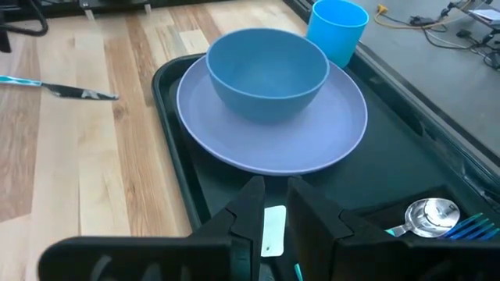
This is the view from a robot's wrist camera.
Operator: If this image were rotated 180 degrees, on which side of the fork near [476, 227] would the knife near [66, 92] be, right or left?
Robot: right
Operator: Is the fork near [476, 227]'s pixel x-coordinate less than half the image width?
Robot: no
